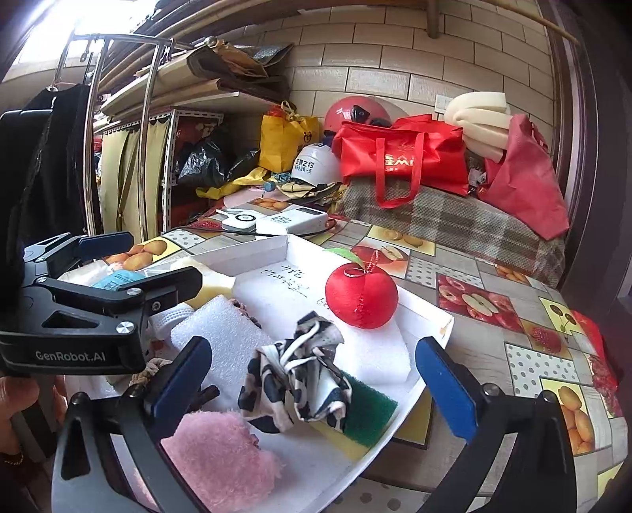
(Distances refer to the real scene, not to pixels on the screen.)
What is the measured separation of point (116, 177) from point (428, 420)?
1676mm

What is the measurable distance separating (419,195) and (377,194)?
0.119 m

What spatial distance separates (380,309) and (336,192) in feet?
2.162

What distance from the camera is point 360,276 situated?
203 millimetres

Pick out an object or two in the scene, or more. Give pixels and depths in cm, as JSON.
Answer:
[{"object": "fruit-patterned worktop", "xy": [493, 316], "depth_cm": 28.7}, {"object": "black-and-white cloth", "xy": [300, 379], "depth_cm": 11.6}, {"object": "red plush apple", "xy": [361, 294], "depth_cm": 19.6}]

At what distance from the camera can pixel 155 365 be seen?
0.449 feet

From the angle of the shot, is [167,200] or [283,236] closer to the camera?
[283,236]

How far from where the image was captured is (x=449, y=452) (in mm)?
122

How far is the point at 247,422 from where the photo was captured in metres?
0.107

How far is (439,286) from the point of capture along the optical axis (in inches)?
13.83

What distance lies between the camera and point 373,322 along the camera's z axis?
0.201 meters

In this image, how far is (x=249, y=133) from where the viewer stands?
106.8 cm

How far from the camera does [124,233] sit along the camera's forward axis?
6.31 inches

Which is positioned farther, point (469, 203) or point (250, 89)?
point (250, 89)

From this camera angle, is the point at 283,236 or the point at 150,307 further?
the point at 283,236

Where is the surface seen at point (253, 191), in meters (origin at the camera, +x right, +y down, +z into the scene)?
(-0.225, -0.286, 0.876)

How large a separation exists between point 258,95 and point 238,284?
2.679 feet

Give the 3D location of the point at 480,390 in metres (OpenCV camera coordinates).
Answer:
(0.058, 0.043, 0.062)
